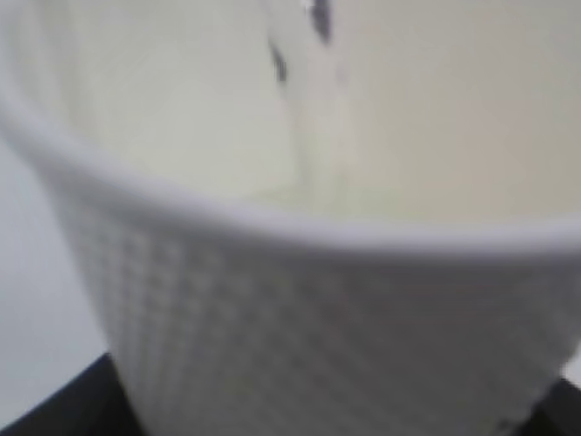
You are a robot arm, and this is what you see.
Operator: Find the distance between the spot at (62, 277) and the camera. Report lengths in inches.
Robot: 13.7 inches
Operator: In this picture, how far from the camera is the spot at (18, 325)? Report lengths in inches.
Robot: 12.5 inches
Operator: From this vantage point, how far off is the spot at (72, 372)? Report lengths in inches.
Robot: 11.5 inches
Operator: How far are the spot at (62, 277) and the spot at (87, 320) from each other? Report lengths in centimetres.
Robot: 4.3 centimetres
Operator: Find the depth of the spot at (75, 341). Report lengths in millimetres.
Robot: 307 millimetres
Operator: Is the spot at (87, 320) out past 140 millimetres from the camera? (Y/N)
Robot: Y
